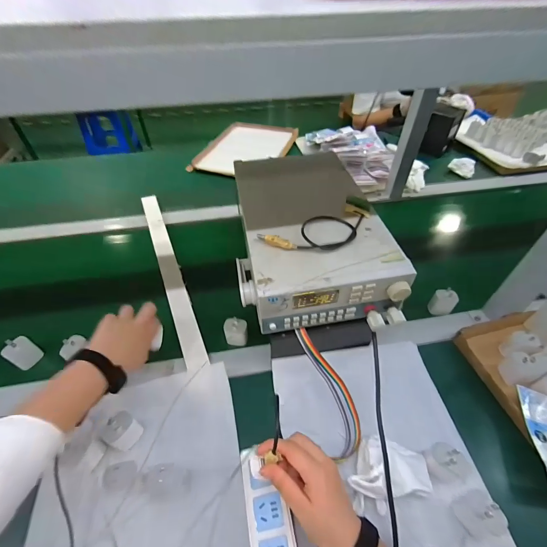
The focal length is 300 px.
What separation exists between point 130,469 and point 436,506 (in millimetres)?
396

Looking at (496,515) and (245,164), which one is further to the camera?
(245,164)

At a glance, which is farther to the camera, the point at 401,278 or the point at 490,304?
the point at 490,304

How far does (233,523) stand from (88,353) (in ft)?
0.94

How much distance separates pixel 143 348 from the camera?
449 millimetres

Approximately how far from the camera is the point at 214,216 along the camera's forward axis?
0.84m

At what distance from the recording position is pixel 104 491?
365 millimetres

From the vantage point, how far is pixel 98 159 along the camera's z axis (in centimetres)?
107.8

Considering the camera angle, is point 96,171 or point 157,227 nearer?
point 157,227

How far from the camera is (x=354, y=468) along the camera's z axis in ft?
1.39

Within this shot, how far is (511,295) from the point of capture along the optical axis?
544mm

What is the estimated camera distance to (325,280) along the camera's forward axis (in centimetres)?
38.8

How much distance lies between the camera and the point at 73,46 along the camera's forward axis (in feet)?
0.73

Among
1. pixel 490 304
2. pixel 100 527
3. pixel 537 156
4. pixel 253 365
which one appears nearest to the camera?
pixel 100 527

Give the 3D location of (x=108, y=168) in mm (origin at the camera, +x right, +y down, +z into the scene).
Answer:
(-603, -383, 1103)

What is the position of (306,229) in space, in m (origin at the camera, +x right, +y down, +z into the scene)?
(0.049, -0.064, 0.447)

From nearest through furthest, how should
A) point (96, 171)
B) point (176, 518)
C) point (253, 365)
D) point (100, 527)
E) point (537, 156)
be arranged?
point (100, 527)
point (176, 518)
point (253, 365)
point (537, 156)
point (96, 171)

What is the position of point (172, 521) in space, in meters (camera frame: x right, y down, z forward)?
(-0.127, 0.312, 0.379)

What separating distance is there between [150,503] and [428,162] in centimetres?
112.6

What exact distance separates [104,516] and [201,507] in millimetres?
114

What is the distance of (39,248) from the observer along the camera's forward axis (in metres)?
0.98

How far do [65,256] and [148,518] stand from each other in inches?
37.54

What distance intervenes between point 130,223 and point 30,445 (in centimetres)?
77.5
